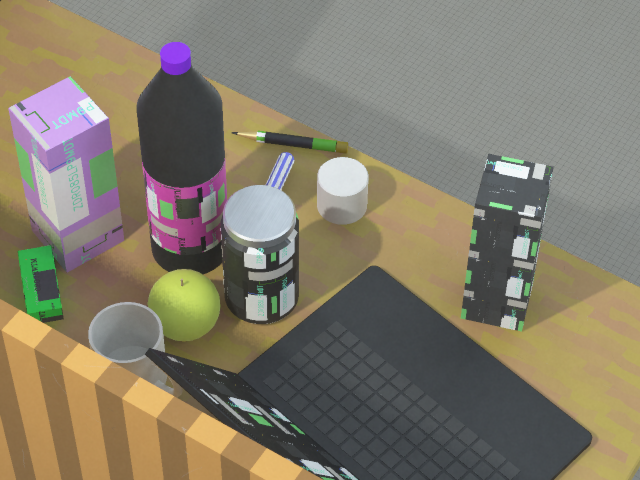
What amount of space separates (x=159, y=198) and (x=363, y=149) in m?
1.459

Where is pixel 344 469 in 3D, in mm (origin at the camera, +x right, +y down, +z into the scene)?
(25, 232, 1778)

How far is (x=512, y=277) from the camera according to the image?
6.052 ft

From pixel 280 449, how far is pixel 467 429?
9.79 inches

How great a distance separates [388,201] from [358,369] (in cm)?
24.4

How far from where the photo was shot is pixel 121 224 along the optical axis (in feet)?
6.436

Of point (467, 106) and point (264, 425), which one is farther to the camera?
point (467, 106)

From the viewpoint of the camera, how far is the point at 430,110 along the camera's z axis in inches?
132.06

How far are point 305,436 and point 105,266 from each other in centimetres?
32.7

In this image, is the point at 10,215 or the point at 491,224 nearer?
the point at 491,224

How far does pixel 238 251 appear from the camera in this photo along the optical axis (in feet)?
5.964

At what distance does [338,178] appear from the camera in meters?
1.976

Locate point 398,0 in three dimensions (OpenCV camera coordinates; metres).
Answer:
(0.158, -0.481, 3.536)

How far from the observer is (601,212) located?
320.5cm

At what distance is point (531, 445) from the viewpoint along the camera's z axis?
1813 millimetres

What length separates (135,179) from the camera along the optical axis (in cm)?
204.2

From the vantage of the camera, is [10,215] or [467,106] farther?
[467,106]
